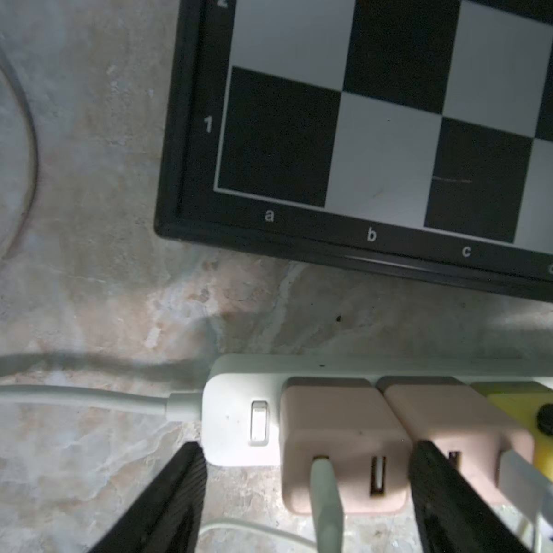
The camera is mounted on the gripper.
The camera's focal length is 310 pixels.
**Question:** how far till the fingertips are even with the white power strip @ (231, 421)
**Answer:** 2.8 cm or so.

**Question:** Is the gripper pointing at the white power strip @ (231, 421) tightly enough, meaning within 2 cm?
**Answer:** no

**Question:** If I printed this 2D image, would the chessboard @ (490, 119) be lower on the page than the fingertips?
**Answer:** No.

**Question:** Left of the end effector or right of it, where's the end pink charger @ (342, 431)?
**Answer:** For the end pink charger @ (342, 431), it's right.

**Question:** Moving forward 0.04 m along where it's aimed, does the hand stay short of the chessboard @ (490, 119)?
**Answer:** yes

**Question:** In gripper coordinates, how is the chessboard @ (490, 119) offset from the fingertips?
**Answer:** Shift 7.3 cm to the right, 8.6 cm up and 7.3 cm forward.

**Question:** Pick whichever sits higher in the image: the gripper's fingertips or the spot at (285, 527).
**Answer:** In the image, the gripper's fingertips appear higher than the spot at (285, 527).

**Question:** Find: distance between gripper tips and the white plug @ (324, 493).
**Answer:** Approximately 1.4 cm.

